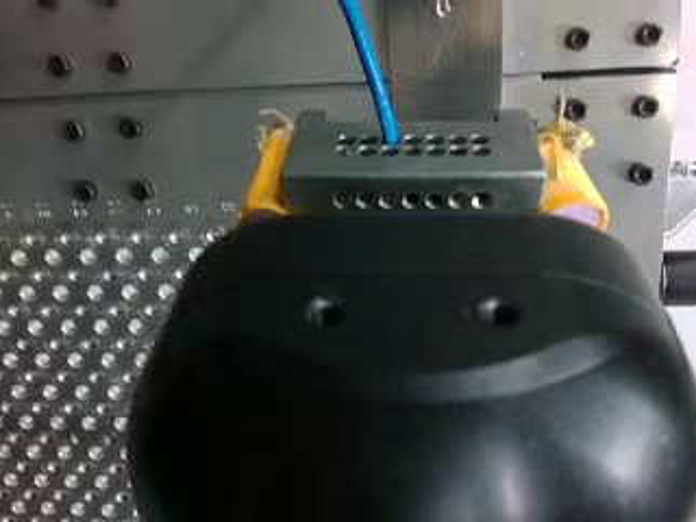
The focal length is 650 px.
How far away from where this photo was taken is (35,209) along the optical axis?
0.36 meters

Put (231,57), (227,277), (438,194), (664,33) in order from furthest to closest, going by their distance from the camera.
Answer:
(231,57)
(664,33)
(438,194)
(227,277)

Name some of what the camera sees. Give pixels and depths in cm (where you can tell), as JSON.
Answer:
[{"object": "connector", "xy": [412, 148], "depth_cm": 12.5}, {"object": "blue cable", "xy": [368, 66]}]

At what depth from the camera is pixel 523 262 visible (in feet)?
0.27

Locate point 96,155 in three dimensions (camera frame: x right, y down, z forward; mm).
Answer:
(-127, -53, 341)

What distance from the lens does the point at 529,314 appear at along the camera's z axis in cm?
7.5

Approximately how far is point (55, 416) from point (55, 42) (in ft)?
0.69

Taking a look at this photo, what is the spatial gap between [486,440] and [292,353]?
2.3 centimetres

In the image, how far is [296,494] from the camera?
0.07 metres

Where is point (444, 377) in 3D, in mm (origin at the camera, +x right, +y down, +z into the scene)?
(10, 12, 68)

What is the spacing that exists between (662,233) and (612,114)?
2.46 inches

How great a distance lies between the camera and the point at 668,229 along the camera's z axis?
0.32m

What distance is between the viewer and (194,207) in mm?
340

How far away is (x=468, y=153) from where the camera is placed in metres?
0.12

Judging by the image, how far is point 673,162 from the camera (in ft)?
1.07

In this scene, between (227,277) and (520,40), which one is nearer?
(227,277)

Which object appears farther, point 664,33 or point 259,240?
point 664,33

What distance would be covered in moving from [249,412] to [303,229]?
0.03 meters
